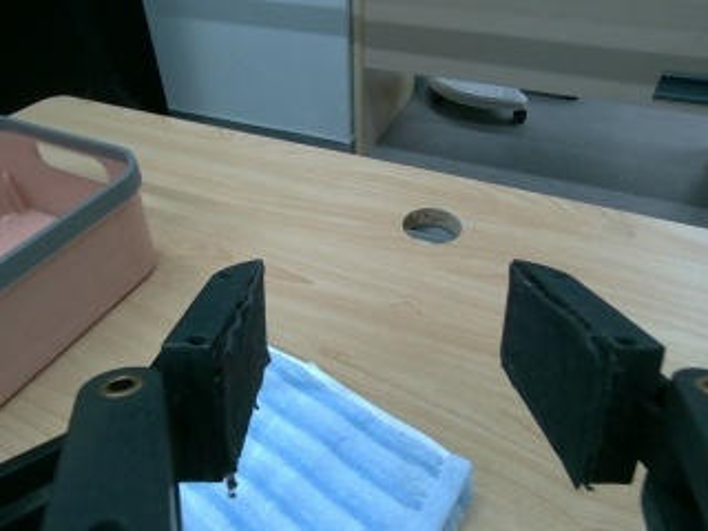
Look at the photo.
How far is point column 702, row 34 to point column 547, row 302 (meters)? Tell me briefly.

Roughly 1.328 meters.

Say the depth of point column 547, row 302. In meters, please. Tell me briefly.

I'd say 0.083 meters.

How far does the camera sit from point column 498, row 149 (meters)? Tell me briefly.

I'd estimate 1.649 meters.

